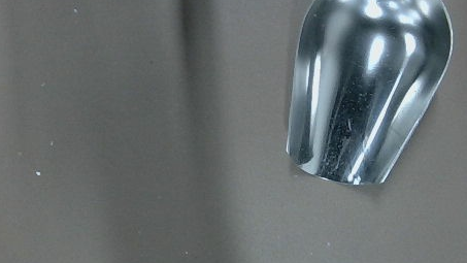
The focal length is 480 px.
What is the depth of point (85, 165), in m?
0.338
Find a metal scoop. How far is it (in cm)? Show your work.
Pixel: (375, 41)
Edge pixels: (313, 4), (451, 35)
Size in pixels = sqrt((451 - 313)^2 + (35 - 4)^2) = 141 px
True size: about 9.1 cm
Depth = focal length * true size / size in pixels = 480 * 9.1 / 141 = 31.0 cm
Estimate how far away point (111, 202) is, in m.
0.338
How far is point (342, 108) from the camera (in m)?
0.317
